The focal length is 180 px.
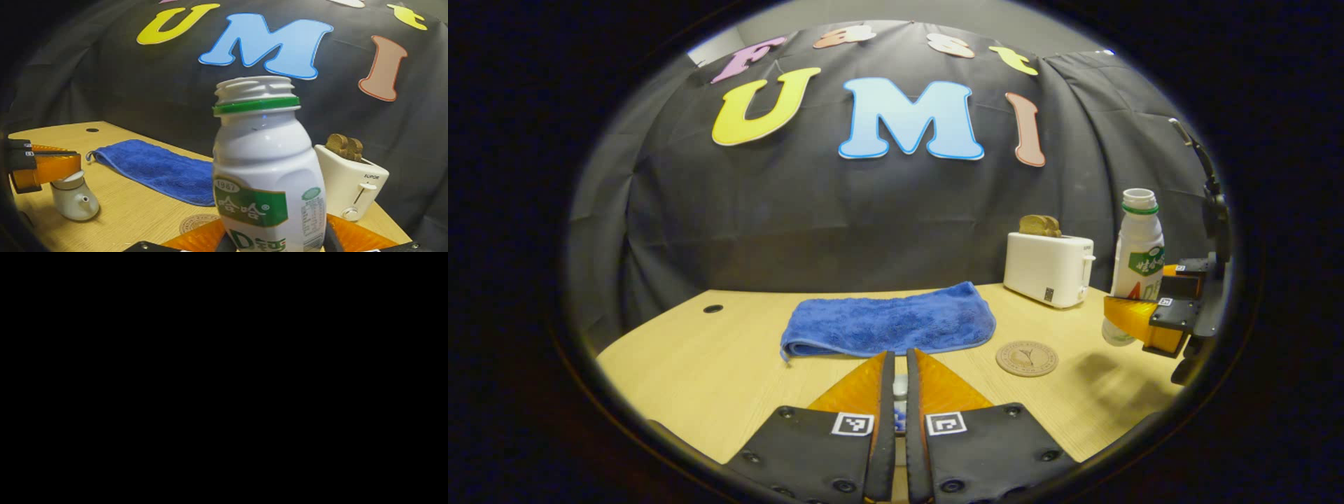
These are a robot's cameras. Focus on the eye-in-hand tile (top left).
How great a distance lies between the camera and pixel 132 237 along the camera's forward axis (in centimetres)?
14.5

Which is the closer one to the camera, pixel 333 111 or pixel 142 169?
pixel 142 169

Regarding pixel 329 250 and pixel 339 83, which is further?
pixel 339 83

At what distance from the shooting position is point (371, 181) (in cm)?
22.0

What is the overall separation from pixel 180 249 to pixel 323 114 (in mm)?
483

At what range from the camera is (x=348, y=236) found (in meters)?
0.067

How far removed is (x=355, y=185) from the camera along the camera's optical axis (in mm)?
229

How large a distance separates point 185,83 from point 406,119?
0.723 m

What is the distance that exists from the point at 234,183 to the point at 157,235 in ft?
0.561

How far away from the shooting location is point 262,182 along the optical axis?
6.8cm

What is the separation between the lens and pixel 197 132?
553mm

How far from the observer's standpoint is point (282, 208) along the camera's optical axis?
2.65 inches

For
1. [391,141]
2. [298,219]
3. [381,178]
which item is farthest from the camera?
[391,141]

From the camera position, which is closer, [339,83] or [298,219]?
[298,219]

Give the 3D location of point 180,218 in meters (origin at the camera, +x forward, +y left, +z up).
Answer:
(0.206, 0.068, -0.135)

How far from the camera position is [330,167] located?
27.8 centimetres

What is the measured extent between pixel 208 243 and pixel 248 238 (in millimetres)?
26

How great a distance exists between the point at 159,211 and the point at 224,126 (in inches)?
8.14

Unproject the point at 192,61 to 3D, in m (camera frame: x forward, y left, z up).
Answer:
(0.527, 0.114, 0.239)

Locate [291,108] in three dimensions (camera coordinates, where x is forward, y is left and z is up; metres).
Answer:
(0.076, -0.030, 0.010)

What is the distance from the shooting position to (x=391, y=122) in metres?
0.355

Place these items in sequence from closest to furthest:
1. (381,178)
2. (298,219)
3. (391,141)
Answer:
(298,219), (381,178), (391,141)

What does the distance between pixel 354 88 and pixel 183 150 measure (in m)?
0.567
